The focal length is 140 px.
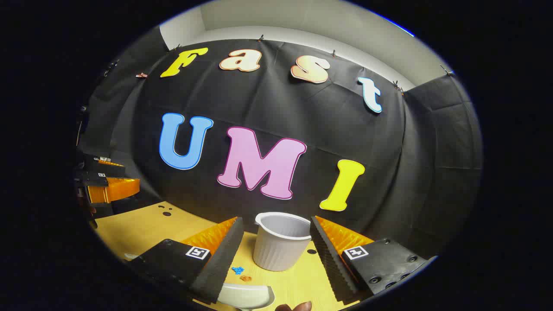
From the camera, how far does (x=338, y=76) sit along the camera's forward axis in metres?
0.621

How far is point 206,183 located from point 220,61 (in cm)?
82.3

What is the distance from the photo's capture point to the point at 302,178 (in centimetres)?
64.1

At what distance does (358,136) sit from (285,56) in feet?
2.212

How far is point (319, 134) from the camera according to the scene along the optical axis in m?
0.633

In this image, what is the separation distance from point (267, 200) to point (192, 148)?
0.485m

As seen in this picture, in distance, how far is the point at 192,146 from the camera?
0.617 m

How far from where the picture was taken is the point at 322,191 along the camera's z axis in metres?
0.650

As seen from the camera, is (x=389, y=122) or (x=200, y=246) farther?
(x=389, y=122)

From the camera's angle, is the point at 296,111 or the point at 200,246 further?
the point at 296,111

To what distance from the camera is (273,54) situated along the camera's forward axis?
0.599 meters

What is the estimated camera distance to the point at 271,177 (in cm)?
63.0

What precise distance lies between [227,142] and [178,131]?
322mm

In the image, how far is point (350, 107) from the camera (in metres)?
0.632

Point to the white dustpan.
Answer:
(246, 296)

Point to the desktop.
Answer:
(142,229)

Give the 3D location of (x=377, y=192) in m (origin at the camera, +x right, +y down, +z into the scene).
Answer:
(0.616, 0.237, 0.667)

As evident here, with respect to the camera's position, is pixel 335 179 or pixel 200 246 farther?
pixel 335 179

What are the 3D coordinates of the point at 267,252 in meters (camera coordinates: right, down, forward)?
(-0.033, 0.361, 0.366)
